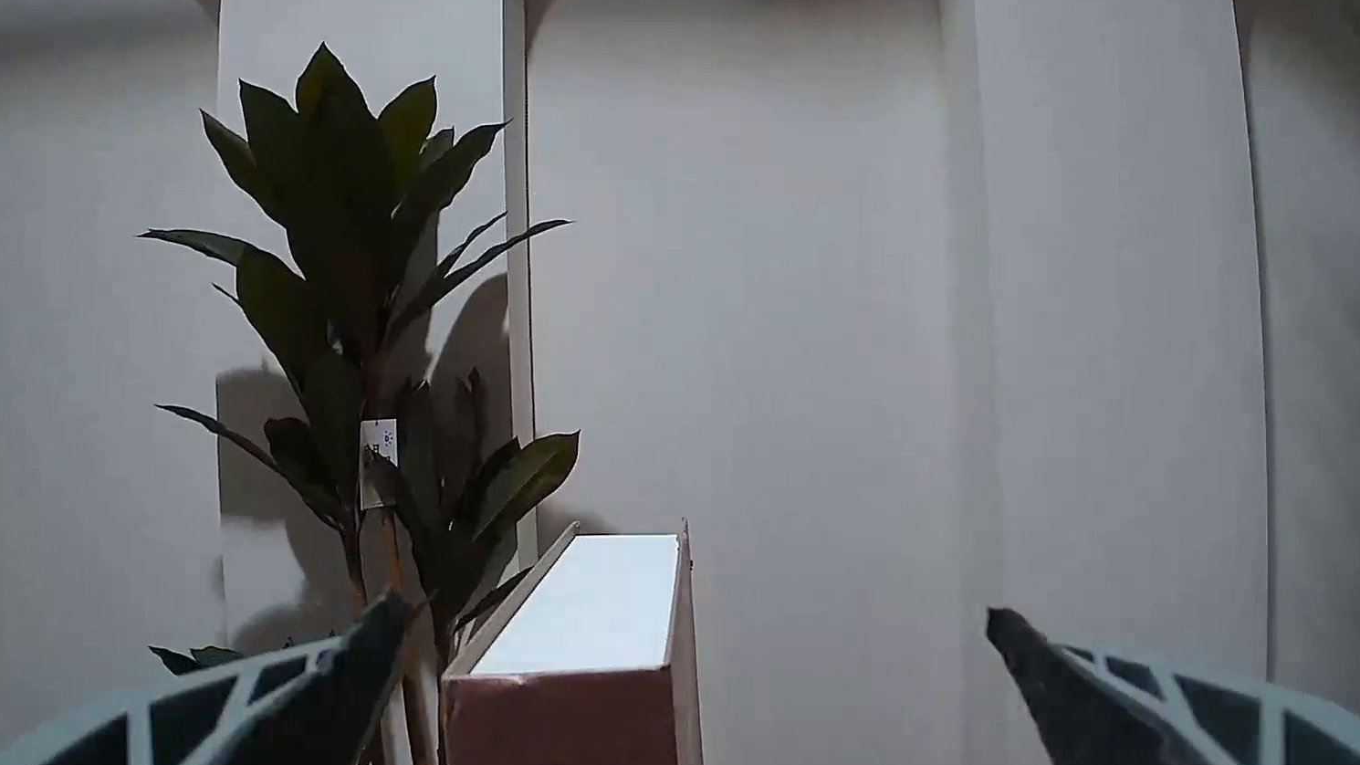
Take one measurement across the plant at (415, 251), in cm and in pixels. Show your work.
Real span ≈ 61.7 cm
Edge pixels: (271, 469), (499, 125)
Apparent span = √((499 - 271)² + (469 - 125)²) = 413 px
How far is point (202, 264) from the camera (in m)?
1.57
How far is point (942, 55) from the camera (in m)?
1.65
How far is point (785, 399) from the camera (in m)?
1.64
